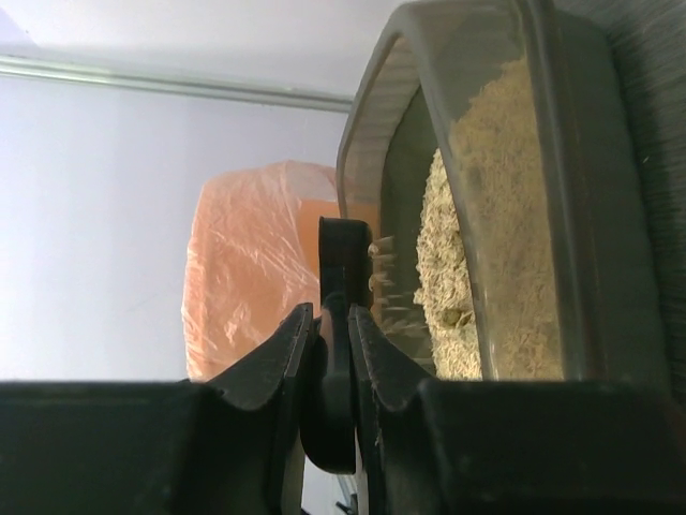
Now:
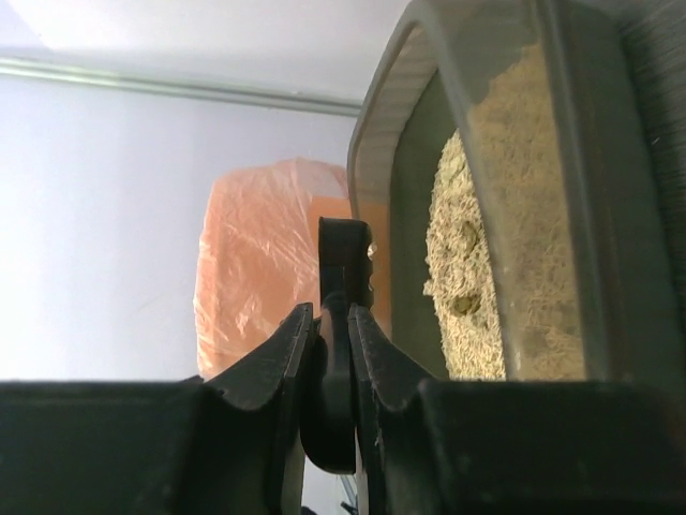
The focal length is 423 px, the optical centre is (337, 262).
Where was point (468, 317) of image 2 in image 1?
[457, 330]
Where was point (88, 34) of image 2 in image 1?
[77, 32]
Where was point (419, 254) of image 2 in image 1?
[410, 262]
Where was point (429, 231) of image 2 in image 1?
[420, 238]
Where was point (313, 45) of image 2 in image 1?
[307, 42]
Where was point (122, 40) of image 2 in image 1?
[113, 37]
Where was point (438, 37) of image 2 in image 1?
[421, 50]
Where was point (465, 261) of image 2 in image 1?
[455, 271]
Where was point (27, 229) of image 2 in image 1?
[20, 229]
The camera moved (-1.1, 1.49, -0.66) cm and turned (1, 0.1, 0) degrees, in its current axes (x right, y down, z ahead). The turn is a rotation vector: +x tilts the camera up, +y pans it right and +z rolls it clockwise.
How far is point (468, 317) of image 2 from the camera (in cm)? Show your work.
In image 1: (457, 330)
Lens distortion: small
Corrected for the turn = (457, 330) rotated by (-1, -0.1, 0) degrees = (457, 338)
Parallax in y = 338 - 317 = 21 px
Pixels from centre = 338 - 262 = 76 px
Depth = (focal length × move down - pixels from centre × move ahead) / parallax = (423 × 1.49 - 76 × (-0.66)) / 21 = (630.27 - (-50.16)) / 21 = 680.43 / 21 = 32.4 cm
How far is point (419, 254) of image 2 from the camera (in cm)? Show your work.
In image 1: (410, 262)
Lens distortion: small
Corrected for the turn = (410, 262) rotated by (-1, -0.1, 0) degrees = (409, 269)
Parallax in y = 269 - 254 = 15 px
Pixels from centre = 269 - 262 = 7 px
Depth = (focal length × move down - pixels from centre × move ahead) / parallax = (423 × 1.49 - 7 × (-0.66)) / 15 = (630.27 - (-4.62)) / 15 = 634.89 / 15 = 42.3 cm
